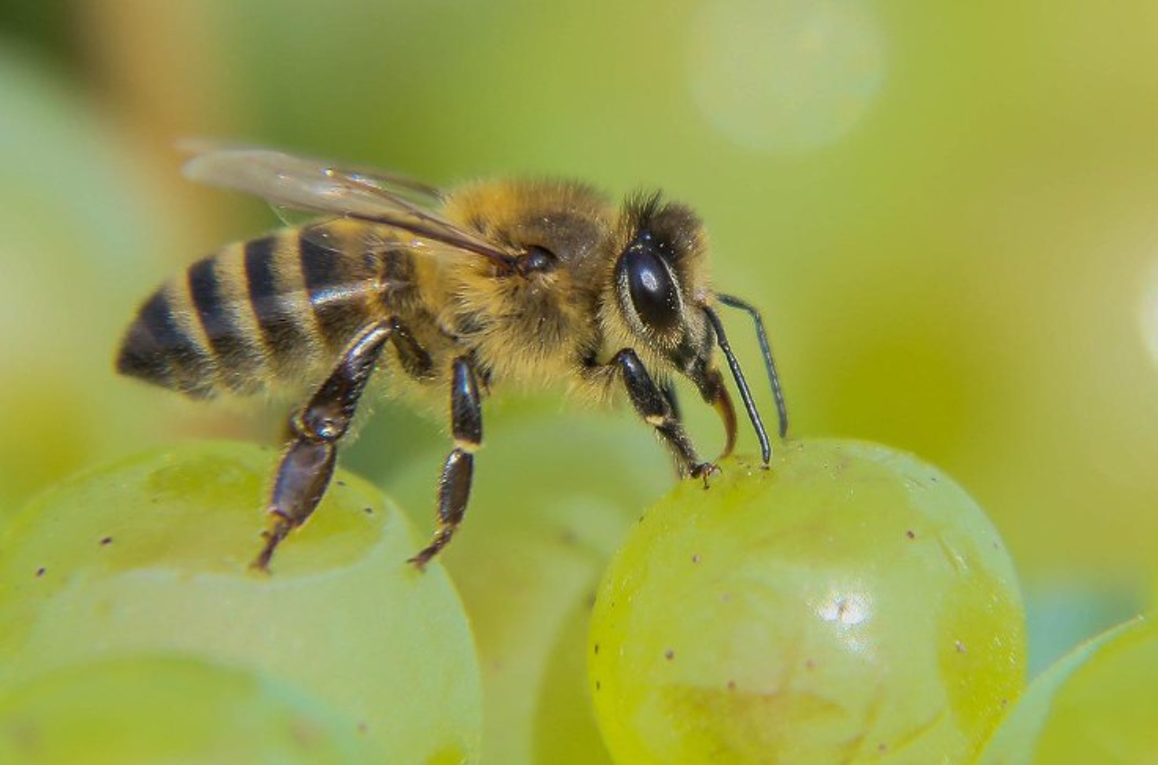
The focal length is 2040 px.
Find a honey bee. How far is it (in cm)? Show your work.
Pixel: (442, 314)
Edges: (140, 309), (759, 314)
Size in pixels = sqrt((759 - 140)^2 + (314 - 309)^2) = 619 px
Real size ≈ 1.4 cm
Depth = focal length * real size / size in pixels = 2040 * 1.4 / 619 = 4.6 cm
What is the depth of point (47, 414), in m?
0.04
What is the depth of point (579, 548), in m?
0.04
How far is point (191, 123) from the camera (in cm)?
5.0
